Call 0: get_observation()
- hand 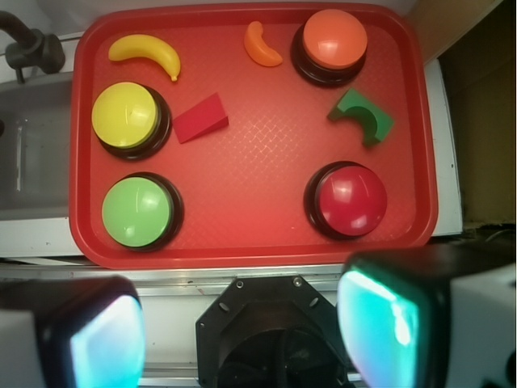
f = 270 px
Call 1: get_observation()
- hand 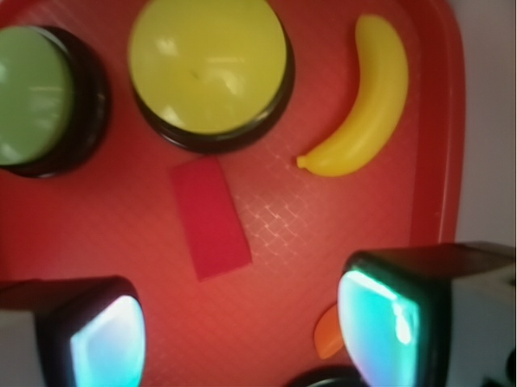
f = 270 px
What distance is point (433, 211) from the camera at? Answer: 15.8cm
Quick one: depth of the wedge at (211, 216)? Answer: 14.9cm
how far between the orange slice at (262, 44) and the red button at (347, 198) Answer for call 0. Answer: 20.1cm
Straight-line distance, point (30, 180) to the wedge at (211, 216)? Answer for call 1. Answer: 11.2cm
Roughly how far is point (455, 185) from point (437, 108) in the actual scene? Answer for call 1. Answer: 4.8cm
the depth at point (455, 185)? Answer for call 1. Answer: 15.4cm
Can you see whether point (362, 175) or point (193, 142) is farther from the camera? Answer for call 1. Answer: point (362, 175)
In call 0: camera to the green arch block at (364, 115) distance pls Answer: 29.6cm
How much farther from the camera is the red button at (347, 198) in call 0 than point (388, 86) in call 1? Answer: 13.6cm
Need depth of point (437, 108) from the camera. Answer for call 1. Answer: 15.2cm
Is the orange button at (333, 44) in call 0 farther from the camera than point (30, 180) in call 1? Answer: yes
